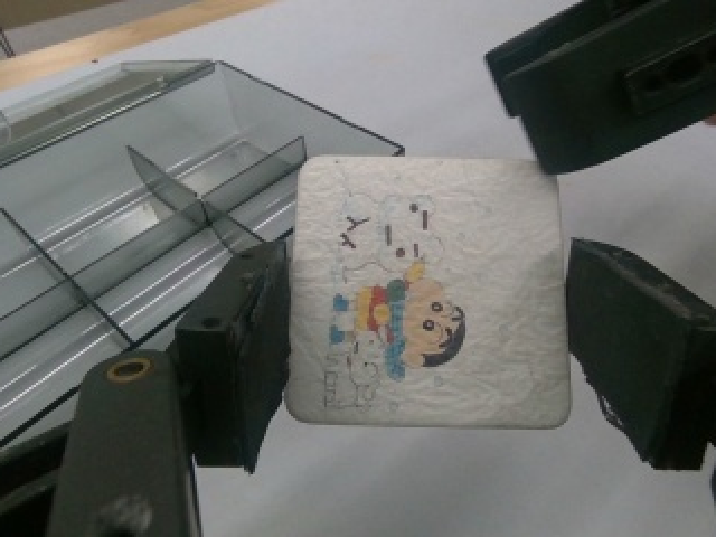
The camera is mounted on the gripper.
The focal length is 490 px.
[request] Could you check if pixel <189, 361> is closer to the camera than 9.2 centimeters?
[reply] yes
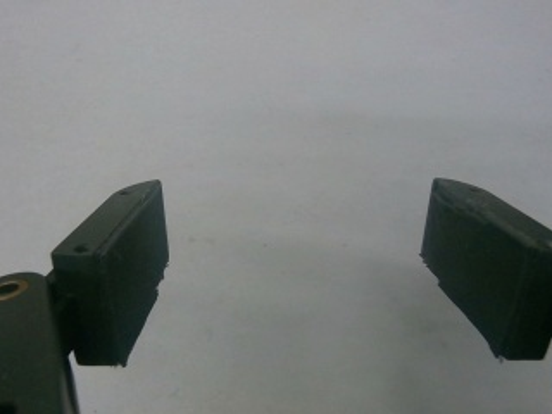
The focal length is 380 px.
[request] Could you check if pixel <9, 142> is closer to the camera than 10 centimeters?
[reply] no
